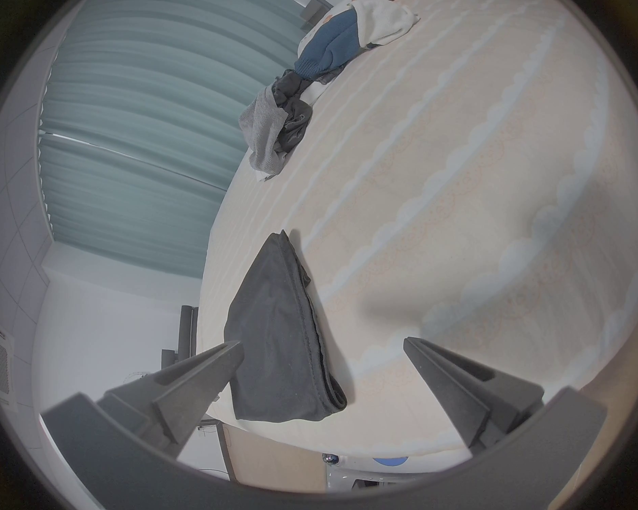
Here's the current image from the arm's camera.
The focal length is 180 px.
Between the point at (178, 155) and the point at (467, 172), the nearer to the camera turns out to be the point at (467, 172).
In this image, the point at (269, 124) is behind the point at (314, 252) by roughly 9.8 centimeters.
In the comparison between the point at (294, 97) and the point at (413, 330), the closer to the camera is the point at (413, 330).
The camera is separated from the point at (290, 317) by 19.3 centimeters.
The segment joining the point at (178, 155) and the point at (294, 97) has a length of 148.4 centimeters.
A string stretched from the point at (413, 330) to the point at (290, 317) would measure 13.3 centimeters.
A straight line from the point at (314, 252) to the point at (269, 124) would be 29.6 centimeters long.
